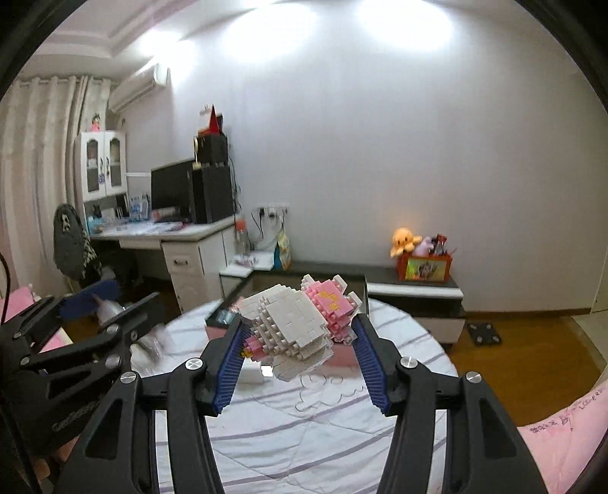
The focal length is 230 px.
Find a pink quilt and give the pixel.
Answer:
(562, 436)

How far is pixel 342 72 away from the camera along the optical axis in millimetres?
1129

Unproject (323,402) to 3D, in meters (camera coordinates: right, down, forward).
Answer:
(0.033, 0.192, 0.274)

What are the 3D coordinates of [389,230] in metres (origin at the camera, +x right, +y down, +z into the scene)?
(0.575, -0.188, 1.412)

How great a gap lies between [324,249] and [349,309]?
1472 millimetres

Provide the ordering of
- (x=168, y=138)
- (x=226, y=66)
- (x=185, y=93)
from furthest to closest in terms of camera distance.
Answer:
(x=168, y=138) > (x=185, y=93) > (x=226, y=66)

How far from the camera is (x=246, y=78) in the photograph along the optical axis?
50.48 inches

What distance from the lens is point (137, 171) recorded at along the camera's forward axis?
1.80 metres

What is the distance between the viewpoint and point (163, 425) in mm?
214

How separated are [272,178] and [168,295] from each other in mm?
1444

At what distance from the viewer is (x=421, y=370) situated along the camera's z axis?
0.07 meters

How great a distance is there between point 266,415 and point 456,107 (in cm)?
175.0

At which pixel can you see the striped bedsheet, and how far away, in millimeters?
[304, 436], 224 millimeters

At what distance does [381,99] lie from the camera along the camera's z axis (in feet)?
3.73

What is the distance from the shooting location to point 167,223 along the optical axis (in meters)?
1.57

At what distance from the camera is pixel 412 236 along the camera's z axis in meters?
1.25

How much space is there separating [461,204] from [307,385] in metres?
1.48

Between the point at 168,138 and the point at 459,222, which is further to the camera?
the point at 168,138

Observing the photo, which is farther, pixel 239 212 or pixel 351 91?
pixel 239 212
